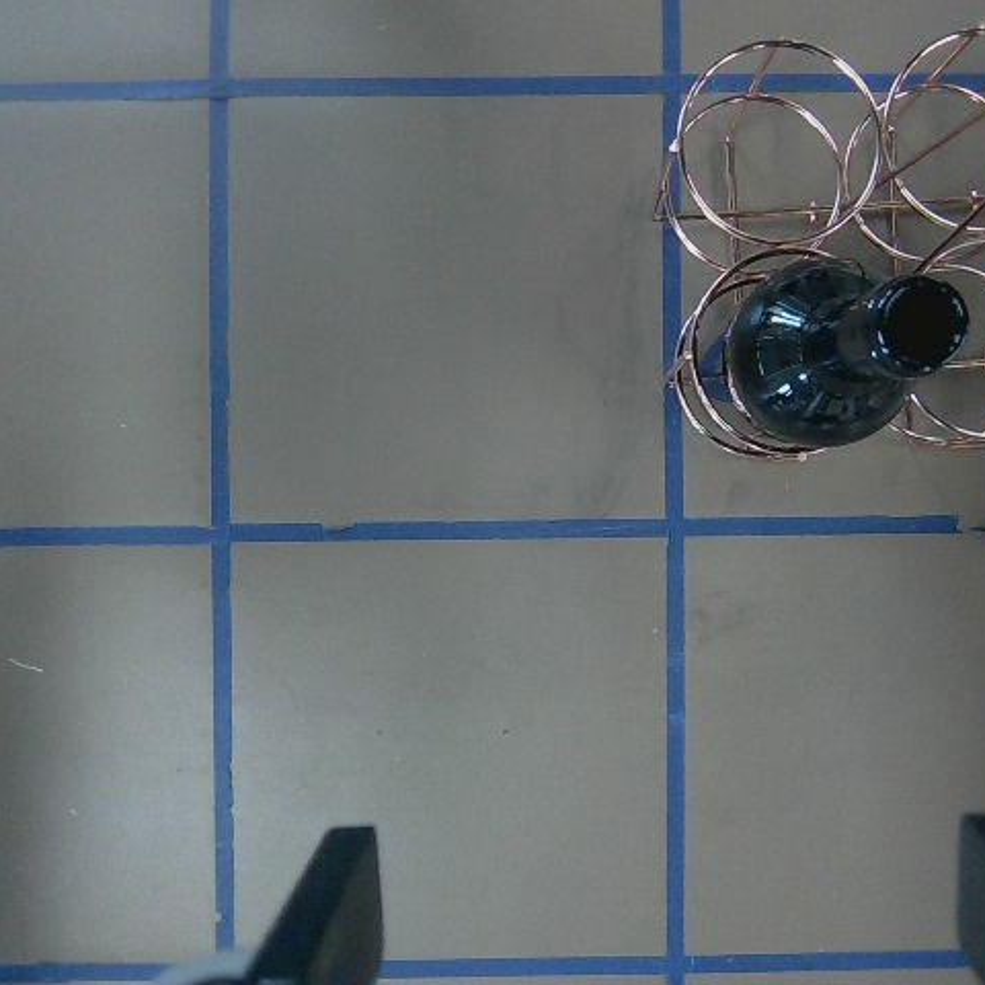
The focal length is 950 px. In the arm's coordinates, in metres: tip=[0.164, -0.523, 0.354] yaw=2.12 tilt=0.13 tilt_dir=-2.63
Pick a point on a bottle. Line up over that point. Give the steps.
Bottle: at (830, 343)
Where the gripper would land: (613, 626)
Offset right in the image ≈ 0.069 m
Offset up in the image ≈ 0.114 m
Image right, in the arm's axes = (cos(yaw), sin(yaw)) = (cos(2.12), sin(2.12)) = (-0.522, 0.853)
Image up, in the arm's axes = (-sin(yaw), cos(yaw)) = (-0.853, -0.522)
Move = offset right * image right + offset up * image up = 0.069 * (-0.522, 0.853) + 0.114 * (-0.853, -0.522) = (-0.133, -0.001) m
Target = tip + move = (0.164, -0.523) + (-0.133, -0.001) = (0.031, -0.524) m
Distance to move = sqrt((-0.133)^2 + (-0.001)^2) = 0.133 m
Already lined up (within 0.02 m)? 0.133 >= 0.02, so no
